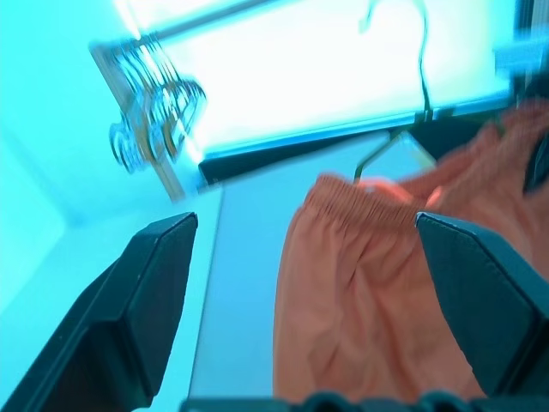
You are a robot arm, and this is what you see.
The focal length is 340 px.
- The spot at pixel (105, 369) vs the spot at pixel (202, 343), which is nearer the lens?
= spot at pixel (105, 369)
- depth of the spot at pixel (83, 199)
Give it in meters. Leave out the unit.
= 0.91
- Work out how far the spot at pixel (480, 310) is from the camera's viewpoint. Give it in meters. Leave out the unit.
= 0.08
